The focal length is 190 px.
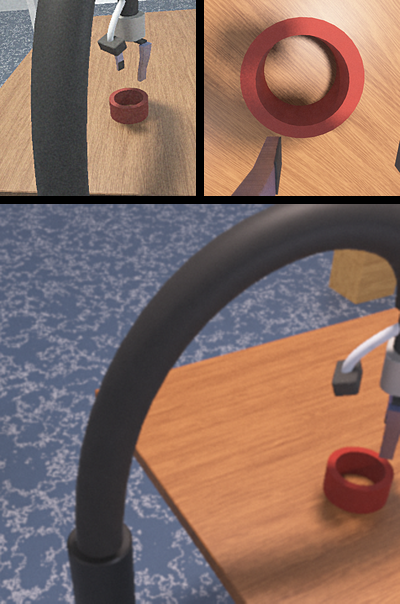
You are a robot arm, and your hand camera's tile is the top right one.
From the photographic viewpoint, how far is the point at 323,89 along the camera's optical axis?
205 mm

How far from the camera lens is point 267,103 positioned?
0.171 metres

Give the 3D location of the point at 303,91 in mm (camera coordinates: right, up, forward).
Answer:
(2, 7, 205)

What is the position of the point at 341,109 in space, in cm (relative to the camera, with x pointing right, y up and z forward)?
(3.3, -1.0, 16.1)

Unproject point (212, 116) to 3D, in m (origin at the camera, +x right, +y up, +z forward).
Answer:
(-0.101, -0.021, 0.210)

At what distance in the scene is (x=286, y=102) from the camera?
8.19 inches

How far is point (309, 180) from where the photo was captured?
0.246 metres

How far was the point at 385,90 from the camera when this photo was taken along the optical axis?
0.684ft

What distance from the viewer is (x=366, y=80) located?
0.667ft

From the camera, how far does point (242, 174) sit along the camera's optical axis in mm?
238

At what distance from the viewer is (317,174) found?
243mm

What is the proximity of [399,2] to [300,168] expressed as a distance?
21.1 centimetres

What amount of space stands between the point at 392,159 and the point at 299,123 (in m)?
0.147

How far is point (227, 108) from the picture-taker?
0.680ft

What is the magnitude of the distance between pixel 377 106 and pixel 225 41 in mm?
177

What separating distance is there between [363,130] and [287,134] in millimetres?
104

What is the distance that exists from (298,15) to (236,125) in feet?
0.447
